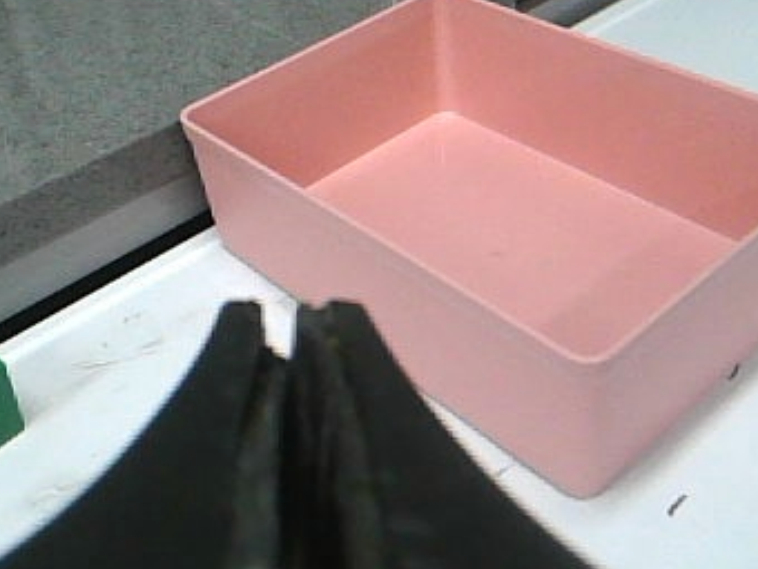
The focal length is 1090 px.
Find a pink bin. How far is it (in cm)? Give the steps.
Pixel: (574, 224)
Endpoints: (328, 39), (756, 342)
Apparent span = √((756 - 328)² + (342 - 39)²) = 524 px
Physical span ≈ 32.1 cm
Depth = focal length · physical span / apparent span = 1090 · 32.1 / 524 = 66.8 cm
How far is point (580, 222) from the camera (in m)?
0.700
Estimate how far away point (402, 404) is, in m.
0.097
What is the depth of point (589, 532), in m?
0.508
